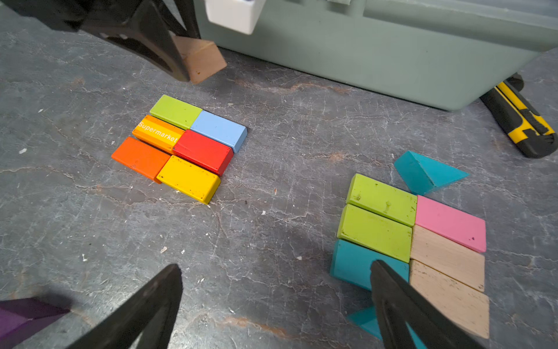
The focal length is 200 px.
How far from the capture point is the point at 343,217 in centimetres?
18.9

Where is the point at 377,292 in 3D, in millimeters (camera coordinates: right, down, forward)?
(48, 53, 91)

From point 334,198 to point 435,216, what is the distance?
91 millimetres

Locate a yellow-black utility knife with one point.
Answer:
[519,127]

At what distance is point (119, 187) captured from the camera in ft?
0.703

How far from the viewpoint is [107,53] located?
0.309 m

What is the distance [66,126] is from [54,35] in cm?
21.1

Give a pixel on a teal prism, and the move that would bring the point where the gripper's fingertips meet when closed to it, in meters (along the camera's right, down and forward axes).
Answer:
[353,262], offset (0.068, 0.025, 0.073)

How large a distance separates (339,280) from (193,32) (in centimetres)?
25.8

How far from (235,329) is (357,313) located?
0.334 ft

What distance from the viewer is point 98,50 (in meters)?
0.312

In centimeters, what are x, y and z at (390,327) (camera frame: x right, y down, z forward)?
(4.9, 6.2, 8.2)

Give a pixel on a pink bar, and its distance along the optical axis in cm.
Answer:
(450, 223), 18.0 cm

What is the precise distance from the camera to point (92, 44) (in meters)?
0.319

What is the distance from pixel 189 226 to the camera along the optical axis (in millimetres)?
195

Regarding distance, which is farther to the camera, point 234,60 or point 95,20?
point 234,60

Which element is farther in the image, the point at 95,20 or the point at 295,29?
the point at 295,29

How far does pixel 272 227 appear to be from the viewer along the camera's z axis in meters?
0.195

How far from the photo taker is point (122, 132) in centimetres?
24.6

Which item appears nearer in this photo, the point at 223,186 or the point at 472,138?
the point at 223,186
